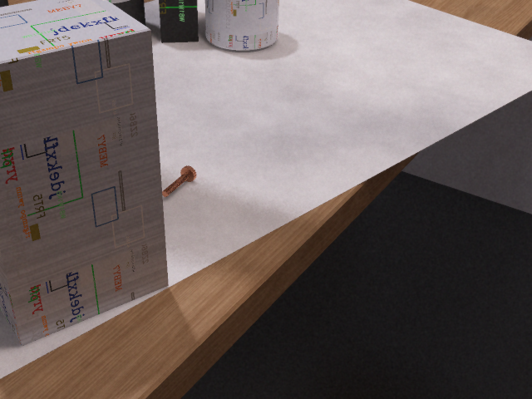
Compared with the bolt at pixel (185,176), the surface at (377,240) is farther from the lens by 1.405 m.
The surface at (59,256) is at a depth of 0.398 m.
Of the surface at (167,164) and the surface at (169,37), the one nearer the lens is the surface at (167,164).
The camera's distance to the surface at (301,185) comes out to 0.552 m.
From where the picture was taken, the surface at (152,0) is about 0.871 m away.
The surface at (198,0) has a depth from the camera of 0.874 m.
